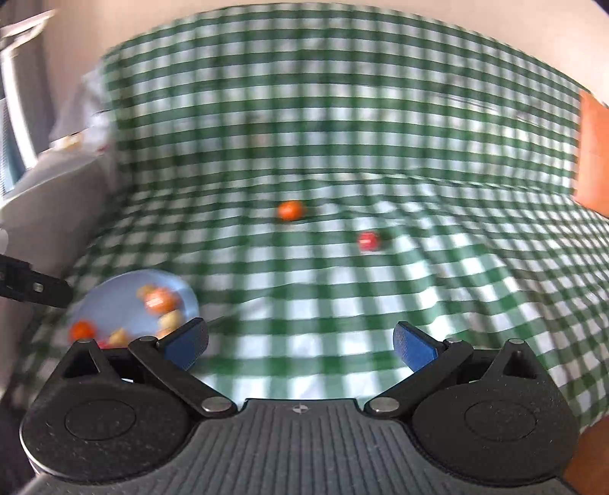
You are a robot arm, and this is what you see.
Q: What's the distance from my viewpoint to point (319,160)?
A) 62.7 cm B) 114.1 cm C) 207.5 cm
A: A) 62.7 cm
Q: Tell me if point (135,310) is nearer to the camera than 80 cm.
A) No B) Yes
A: B) Yes
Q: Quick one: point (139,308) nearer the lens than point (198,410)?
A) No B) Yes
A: A) No
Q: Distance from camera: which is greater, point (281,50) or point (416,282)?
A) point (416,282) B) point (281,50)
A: B) point (281,50)
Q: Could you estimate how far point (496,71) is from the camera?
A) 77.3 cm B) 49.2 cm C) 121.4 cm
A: B) 49.2 cm
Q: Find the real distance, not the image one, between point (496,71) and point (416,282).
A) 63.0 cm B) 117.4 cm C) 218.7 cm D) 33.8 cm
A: A) 63.0 cm
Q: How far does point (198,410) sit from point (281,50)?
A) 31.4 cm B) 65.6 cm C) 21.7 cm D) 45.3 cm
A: B) 65.6 cm
